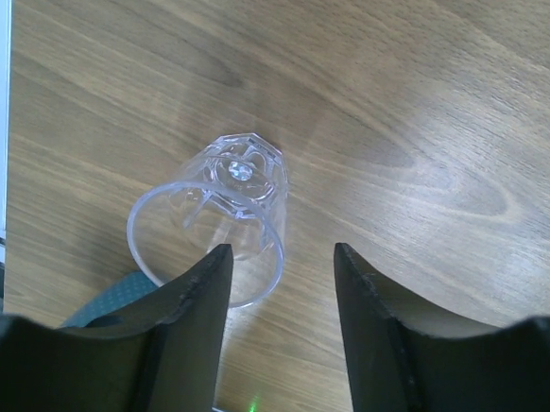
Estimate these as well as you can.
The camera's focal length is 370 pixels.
Seen from the camera, point (119, 8) lies at a depth of 6.8 in.
Point (377, 257) has a depth from the camera of 8.8 in.
Measured from the camera, point (124, 26) is 7.0 in away.
The distance from the camera to point (55, 105) is 8.1 in.
Point (421, 251) sits 8.5 in from the camera.
The distance from the camera to point (54, 32) is 7.3 in.
In camera coordinates, point (58, 60) has a depth of 7.5 in.
